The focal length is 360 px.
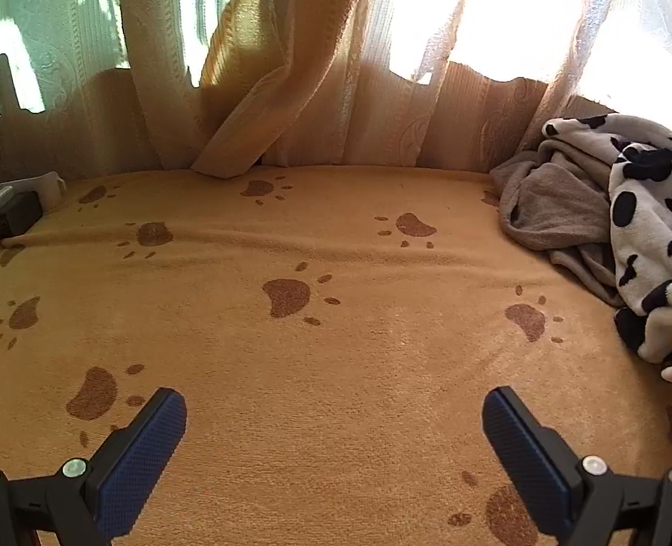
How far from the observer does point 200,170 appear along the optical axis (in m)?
0.413

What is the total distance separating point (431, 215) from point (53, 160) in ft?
1.772

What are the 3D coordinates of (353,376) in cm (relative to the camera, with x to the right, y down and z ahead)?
(1.1, 6.5, 21.8)

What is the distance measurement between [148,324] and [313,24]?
277mm

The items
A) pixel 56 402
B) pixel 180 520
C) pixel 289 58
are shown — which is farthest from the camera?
pixel 289 58

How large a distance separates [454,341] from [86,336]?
11.01 inches

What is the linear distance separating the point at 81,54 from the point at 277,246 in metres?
0.390

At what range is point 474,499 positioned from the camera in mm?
155

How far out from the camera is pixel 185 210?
35.9cm

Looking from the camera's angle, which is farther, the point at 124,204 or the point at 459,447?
the point at 124,204

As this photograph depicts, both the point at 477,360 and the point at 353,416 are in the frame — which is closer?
the point at 353,416

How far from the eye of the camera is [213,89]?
0.338m

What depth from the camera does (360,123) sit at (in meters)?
0.407

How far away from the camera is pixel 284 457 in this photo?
6.84 inches

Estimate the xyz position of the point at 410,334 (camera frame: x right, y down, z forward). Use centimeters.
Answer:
(5.4, 4.4, 24.7)

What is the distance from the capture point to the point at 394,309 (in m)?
0.265

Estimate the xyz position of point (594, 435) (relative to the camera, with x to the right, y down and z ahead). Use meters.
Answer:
(0.180, 0.110, 0.178)

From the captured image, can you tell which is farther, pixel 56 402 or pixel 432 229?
pixel 432 229

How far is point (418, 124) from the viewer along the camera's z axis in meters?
0.396

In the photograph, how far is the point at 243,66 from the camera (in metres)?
0.306

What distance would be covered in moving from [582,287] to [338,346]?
26.2 cm

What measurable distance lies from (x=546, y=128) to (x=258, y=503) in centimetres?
48.4

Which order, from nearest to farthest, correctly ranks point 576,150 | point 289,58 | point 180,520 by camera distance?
point 180,520
point 289,58
point 576,150
